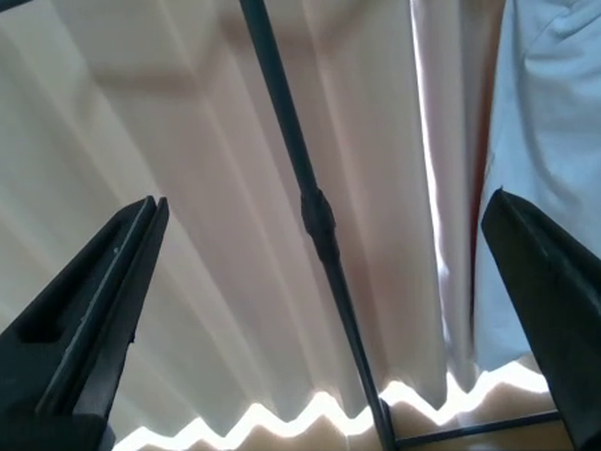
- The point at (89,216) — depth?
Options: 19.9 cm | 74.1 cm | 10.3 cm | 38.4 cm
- 74.1 cm
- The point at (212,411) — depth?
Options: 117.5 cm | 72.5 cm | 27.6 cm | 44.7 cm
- 117.5 cm
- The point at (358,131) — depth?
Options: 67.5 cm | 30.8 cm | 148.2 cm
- 67.5 cm
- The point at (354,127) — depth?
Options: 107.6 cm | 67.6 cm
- 67.6 cm
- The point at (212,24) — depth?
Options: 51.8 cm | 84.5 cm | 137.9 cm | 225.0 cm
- 51.8 cm
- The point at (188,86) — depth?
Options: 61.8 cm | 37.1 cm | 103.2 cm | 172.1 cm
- 61.8 cm
